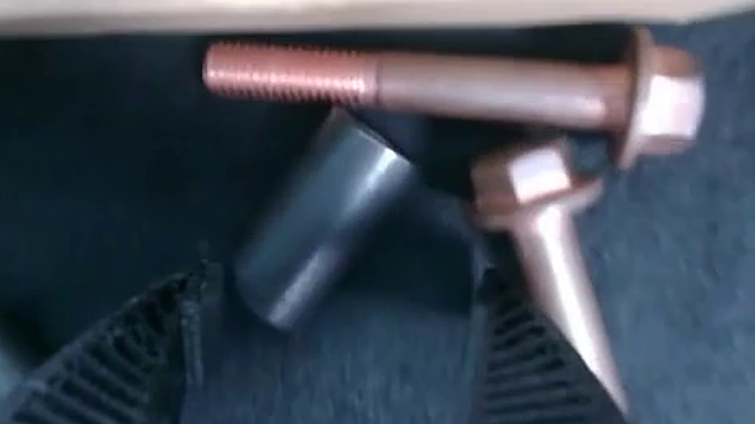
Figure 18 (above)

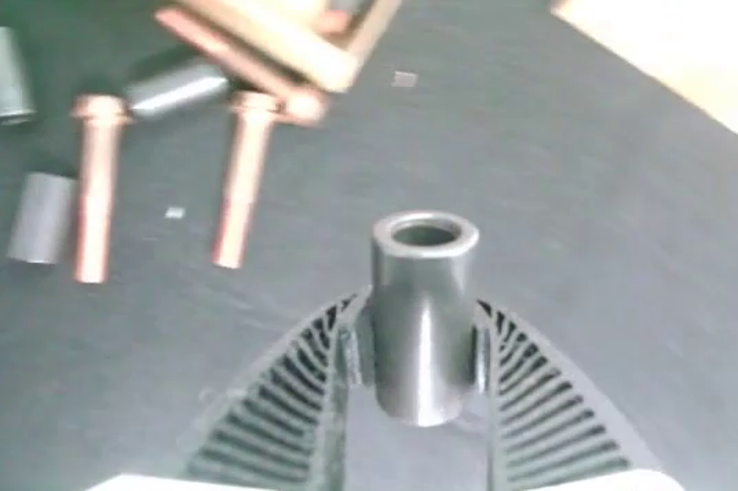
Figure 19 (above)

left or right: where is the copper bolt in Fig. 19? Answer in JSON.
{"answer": "left"}

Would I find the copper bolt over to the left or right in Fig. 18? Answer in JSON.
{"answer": "right"}

